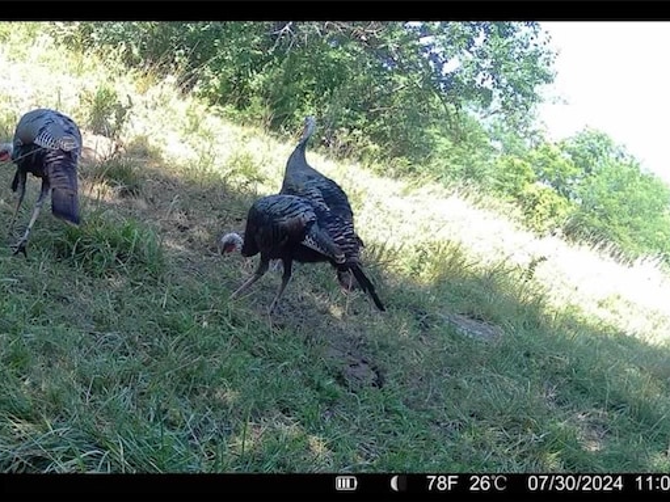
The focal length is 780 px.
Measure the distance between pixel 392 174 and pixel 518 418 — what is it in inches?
230

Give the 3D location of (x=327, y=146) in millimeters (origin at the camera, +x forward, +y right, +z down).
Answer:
(9996, -103, -1350)

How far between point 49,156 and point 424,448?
8.69ft

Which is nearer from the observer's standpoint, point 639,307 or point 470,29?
point 639,307

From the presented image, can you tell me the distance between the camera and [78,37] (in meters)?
8.77

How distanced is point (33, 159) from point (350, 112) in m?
6.71

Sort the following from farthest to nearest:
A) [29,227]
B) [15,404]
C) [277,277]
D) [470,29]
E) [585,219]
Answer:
1. [585,219]
2. [470,29]
3. [277,277]
4. [29,227]
5. [15,404]

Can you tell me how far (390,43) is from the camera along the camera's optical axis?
11.5 meters

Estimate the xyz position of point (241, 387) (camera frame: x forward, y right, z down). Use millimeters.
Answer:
(3933, -474, 694)

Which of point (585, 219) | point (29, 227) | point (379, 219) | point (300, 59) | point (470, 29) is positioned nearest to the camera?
point (29, 227)

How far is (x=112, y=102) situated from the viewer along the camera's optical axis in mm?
7018

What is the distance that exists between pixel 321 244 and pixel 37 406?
191cm

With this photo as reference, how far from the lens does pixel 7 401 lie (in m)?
3.12

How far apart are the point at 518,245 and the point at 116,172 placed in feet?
16.3

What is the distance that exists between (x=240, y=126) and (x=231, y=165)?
185 cm

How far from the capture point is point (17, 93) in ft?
23.2

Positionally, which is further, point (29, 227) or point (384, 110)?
point (384, 110)

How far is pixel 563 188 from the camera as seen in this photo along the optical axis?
23.8 meters

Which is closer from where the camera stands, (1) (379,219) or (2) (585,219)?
(1) (379,219)

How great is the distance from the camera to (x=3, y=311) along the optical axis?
3753 millimetres

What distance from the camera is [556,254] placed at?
30.7ft

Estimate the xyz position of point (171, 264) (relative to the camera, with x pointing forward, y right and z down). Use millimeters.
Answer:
(5063, -1077, 86)

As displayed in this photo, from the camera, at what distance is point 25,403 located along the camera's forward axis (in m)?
3.13
